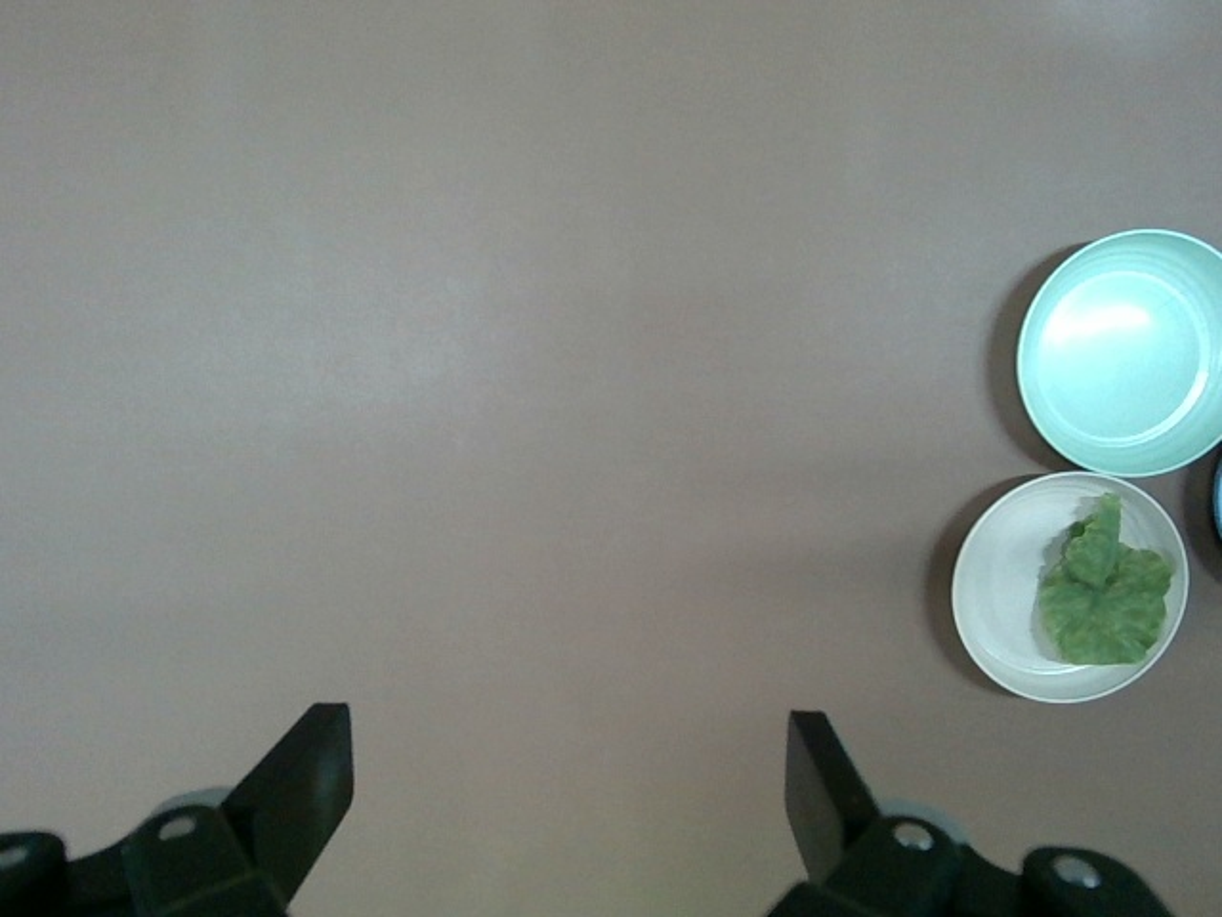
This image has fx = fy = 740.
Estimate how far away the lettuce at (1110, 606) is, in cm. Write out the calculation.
Real size ≈ 11.6 cm
Opposite edges: (1064, 545), (1146, 653)
Apparent size = √((1146 - 1064)² + (653 - 545)²) = 136 px
Distance from the camera = focal length × real size / apparent size = 740 × 11.6 / 136 = 63.1 cm
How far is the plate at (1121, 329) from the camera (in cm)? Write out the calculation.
Real size ≈ 19.5 cm
Opposite edges: (1119, 234), (1119, 474)
Apparent size = 474 - 234 = 240 px
Distance from the camera = focal length × real size / apparent size = 740 × 19.5 / 240 = 60.1 cm
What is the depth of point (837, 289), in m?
0.610
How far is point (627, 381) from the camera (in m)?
0.616
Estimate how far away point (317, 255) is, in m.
0.602
